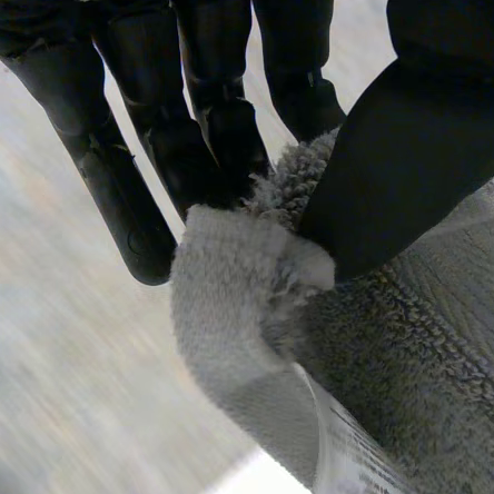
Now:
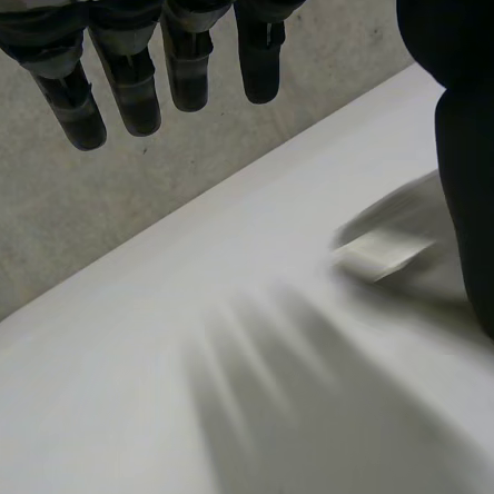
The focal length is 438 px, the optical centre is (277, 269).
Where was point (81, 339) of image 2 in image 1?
out of view
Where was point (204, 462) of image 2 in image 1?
out of view
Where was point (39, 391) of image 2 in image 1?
out of view
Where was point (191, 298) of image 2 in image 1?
out of view
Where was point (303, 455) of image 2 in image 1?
out of view
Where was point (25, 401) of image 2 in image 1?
out of view
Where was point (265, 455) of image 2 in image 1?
out of view
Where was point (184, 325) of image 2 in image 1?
out of view
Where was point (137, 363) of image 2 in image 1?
out of view
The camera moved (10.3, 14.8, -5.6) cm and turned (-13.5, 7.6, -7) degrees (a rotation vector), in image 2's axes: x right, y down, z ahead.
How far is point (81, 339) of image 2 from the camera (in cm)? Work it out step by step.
Same point in image 1: out of view, so can't triangulate
Depth by eye ≈ 43.5 cm
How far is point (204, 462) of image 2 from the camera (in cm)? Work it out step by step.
Same point in image 1: out of view, so can't triangulate
Depth by eye ≈ 21.9 cm
